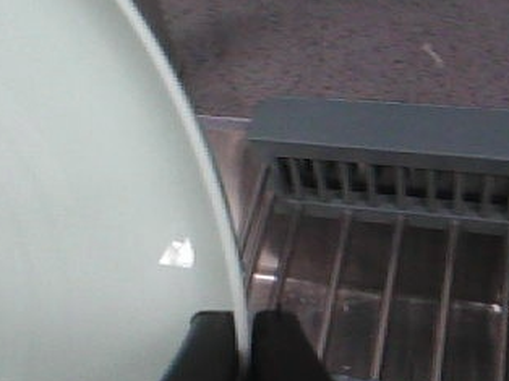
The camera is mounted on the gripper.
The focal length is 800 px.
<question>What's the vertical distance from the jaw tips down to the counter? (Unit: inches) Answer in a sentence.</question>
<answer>The drop is 11.0 inches.</answer>
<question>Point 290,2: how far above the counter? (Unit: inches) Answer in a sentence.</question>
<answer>Its height is 0.0 inches.</answer>
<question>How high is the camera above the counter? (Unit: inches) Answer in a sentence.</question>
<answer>It's 15.5 inches up.</answer>
